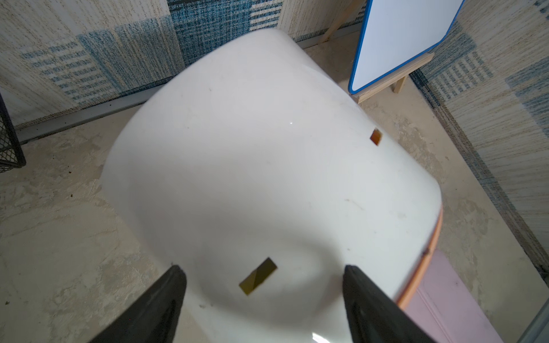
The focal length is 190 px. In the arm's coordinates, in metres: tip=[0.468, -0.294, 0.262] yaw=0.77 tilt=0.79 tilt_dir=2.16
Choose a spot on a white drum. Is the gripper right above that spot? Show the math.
White drum: at (267, 163)
Spot straight below the gripper: (239, 243)
Gap right in the image ~ 0.001 m
Gap up in the image ~ 0.054 m
Image right, in the arm's axes = (cos(yaw), sin(yaw)) = (cos(0.77), sin(0.77)) = (0.718, 0.696)
Image up, in the arm's axes = (-sin(yaw), cos(yaw)) = (-0.696, 0.718)
Move = gap right * image right + gap up * image up = 0.001 * (0.718, 0.696) + 0.054 * (-0.696, 0.718) = (-0.037, 0.039) m
Target = tip + move = (0.468, -0.294) + (-0.037, 0.039) = (0.431, -0.255) m
Length of the move = sqrt((-0.037)**2 + 0.039**2) = 0.054 m
Lined up (within 0.02 m)? 0.054 >= 0.02, so no
